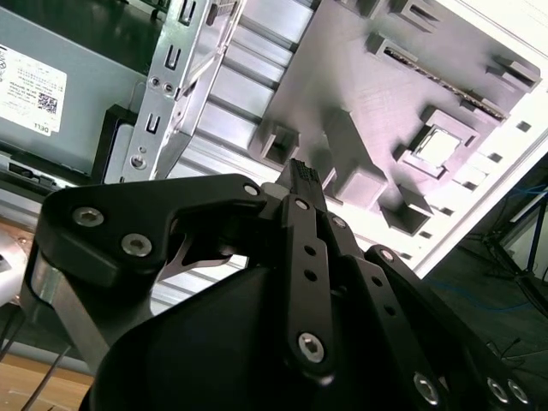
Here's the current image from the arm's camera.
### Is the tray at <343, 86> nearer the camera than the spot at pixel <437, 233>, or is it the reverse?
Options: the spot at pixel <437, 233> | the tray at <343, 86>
the tray at <343, 86>

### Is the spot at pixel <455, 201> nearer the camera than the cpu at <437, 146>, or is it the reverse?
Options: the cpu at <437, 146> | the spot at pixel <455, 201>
the cpu at <437, 146>

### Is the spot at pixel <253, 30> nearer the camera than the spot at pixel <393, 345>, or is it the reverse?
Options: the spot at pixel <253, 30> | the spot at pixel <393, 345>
the spot at pixel <393, 345>

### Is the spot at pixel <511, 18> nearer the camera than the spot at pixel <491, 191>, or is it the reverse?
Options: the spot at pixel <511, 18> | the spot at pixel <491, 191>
the spot at pixel <511, 18>

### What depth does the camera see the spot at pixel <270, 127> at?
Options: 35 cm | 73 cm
35 cm

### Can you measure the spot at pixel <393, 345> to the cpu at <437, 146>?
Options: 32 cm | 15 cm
32 cm

